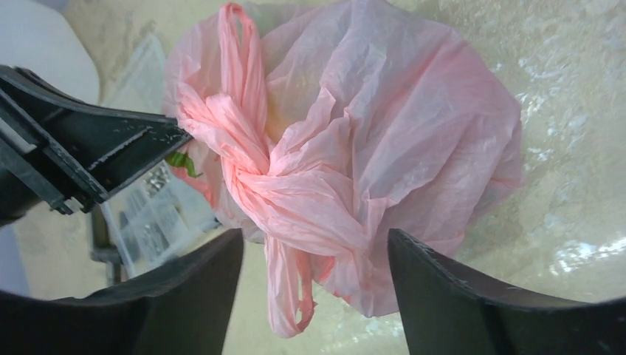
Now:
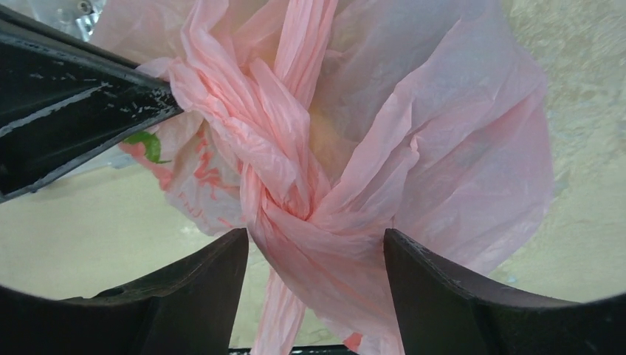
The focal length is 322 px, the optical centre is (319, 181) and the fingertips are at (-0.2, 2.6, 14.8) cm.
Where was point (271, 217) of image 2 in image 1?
[241, 180]
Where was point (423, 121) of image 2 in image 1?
[342, 96]
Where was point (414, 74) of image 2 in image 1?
[327, 67]
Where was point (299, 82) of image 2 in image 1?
[242, 94]
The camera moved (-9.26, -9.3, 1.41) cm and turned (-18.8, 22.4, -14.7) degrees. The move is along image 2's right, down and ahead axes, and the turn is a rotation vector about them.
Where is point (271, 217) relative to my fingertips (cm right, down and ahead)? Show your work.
Match in image 1: (241, 180)
Lens distortion: small
Without the rotation = (241, 180) rotated by (18.8, -22.4, 14.7) degrees = (92, 12)
Parallax in y = 12 − 217 = -205 px
Pixels from centre = 12 − 181 = -169 px
Depth = (focal length × move down − pixels from centre × move ahead) ÷ parallax = (322 × (-9.3) − (-169) × 1.41) ÷ (-205) = (-2994.6 − (-238.29)) ÷ (-205) = -2756.31 ÷ (-205) = 13.4 cm
Right of the camera = (x − centre x) × depth ÷ focal length = (271 − 319) × 13.4 ÷ 322 = -2.0 cm
Down from the camera = (y − centre y) × depth ÷ focal length = (217 − 181) × 13.4 ÷ 322 = 1.5 cm
From the fingertips = (right, down, depth) − fingertips = (-2.0, 1.5, 13.4) − (-0.2, 2.6, 14.8) = (-1.8, -1.1, -1.4) cm
Between the fingers? maybe
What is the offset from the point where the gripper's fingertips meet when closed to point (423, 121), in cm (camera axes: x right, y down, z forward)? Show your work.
Match in image 1: (342, 96)
Lens distortion: small
Without the rotation = (342, 96) rotated by (18.8, -22.4, 14.7) degrees = (248, -46)
Parallax in x = 248 − 423 = -175 px
Pixels from centre = 248 − 319 = -71 px
Depth = (focal length × move right − pixels from centre × move ahead) ÷ parallax = (322 × (-9.26) − (-71) × 1.41) ÷ (-175) = (-2981.72 − (-100.11)) ÷ (-175) = -2881.61 ÷ (-175) = 16.5 cm
Right of the camera = (x − centre x) × depth ÷ focal length = (423 − 319) × 16.5 ÷ 322 = 5.3 cm
Down from the camera = (y − centre y) × depth ÷ focal length = (121 − 181) × 16.5 ÷ 322 = -3.1 cm
From the fingertips = (right, down, depth) − fingertips = (5.3, -3.1, 16.5) − (-0.2, 2.6, 14.8) = (5.5, -5.7, 1.7) cm
Between the fingers? no
